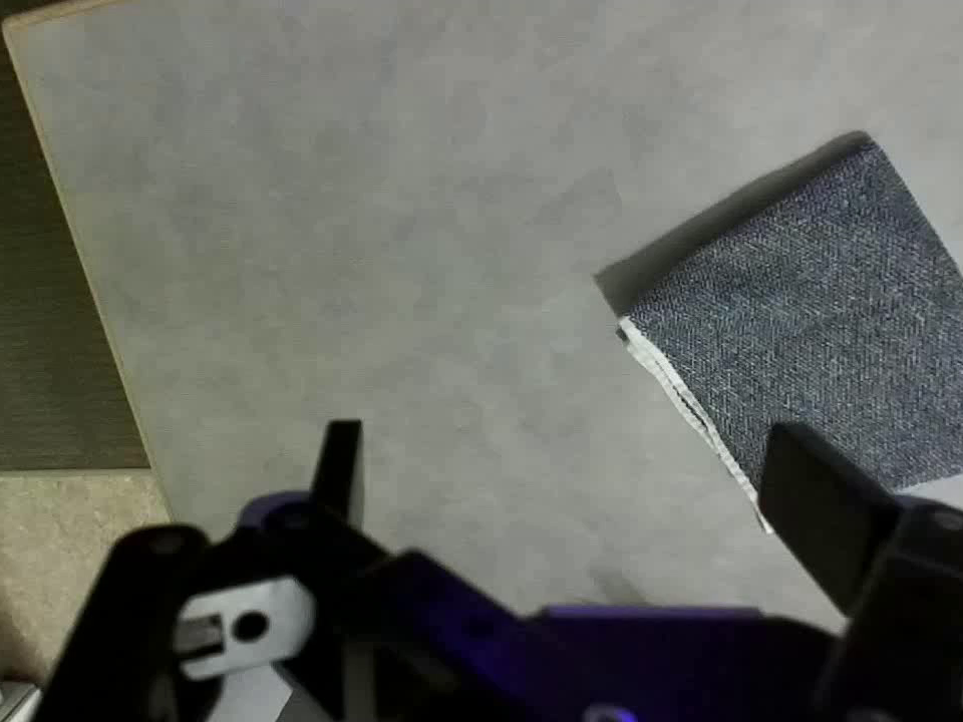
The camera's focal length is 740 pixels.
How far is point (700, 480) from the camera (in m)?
0.653
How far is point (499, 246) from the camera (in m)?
0.612
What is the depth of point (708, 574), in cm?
68.8
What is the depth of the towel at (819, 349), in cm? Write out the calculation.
Physical span ≈ 26.6 cm
Endpoints: (723, 200), (908, 487)
Span in pixels = sqrt((908 - 723)^2 + (487 - 200)^2) = 341 px
Depth = focal length * physical span / span in pixels = 740 * 26.6 / 341 = 57.7 cm
